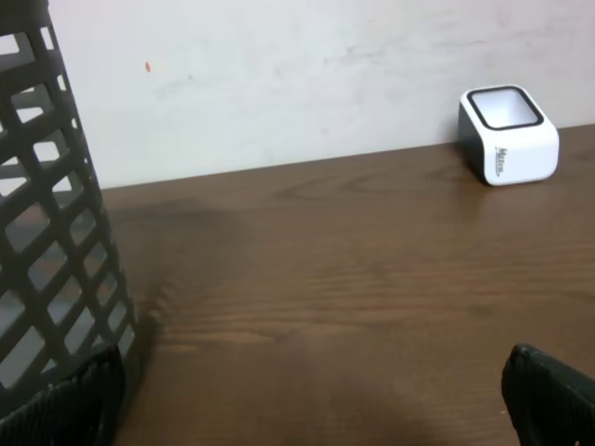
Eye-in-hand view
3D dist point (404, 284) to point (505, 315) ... 0.085 metres.
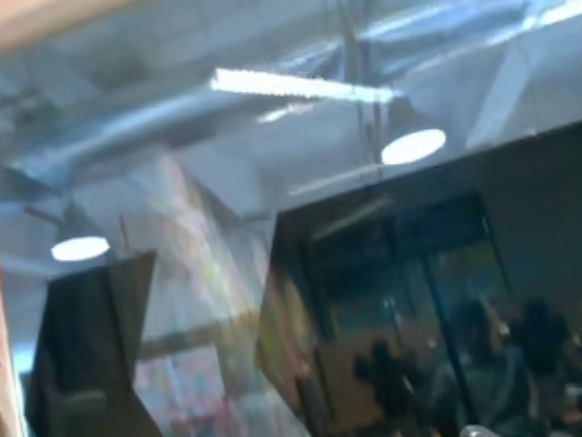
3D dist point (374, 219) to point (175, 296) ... 0.342 metres.
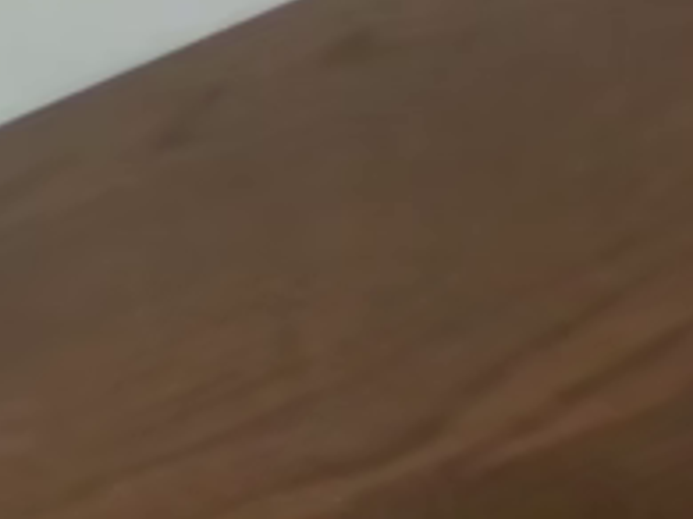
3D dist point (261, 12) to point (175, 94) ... 0.074 metres.
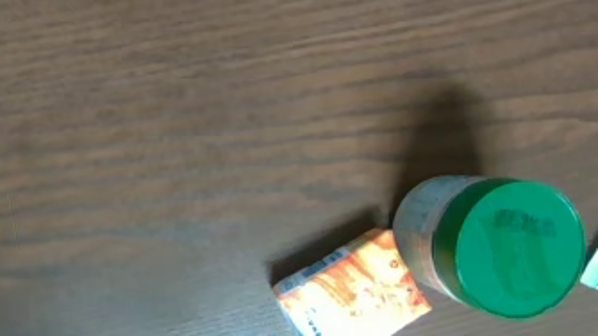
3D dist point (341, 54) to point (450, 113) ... 0.075 metres.
